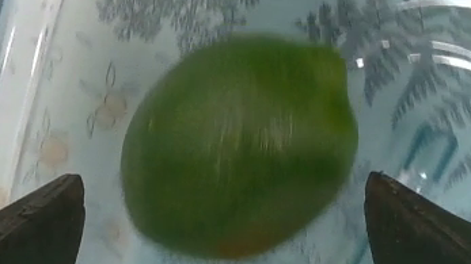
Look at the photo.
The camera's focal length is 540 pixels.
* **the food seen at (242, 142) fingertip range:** 14 mm.
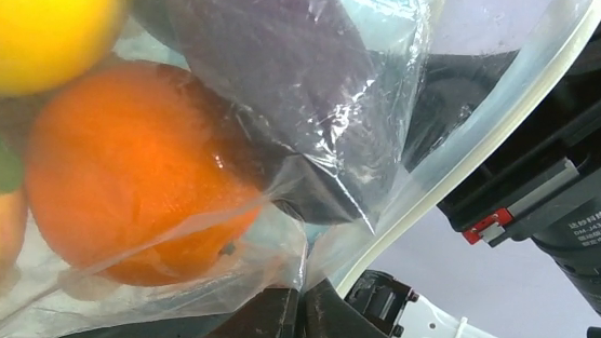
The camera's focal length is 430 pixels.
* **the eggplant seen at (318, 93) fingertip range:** 64 mm.
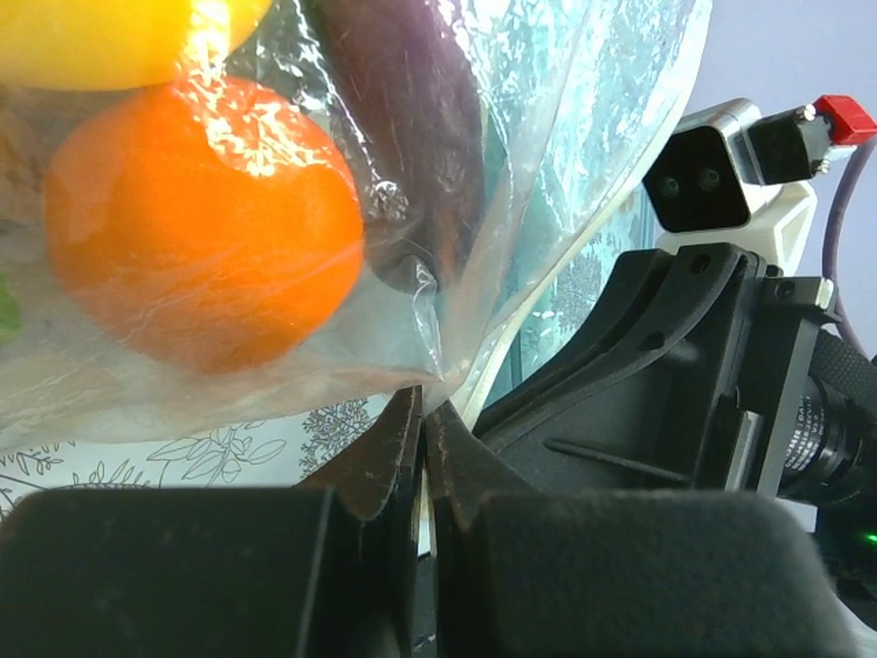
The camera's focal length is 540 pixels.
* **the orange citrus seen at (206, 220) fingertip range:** 74 mm.
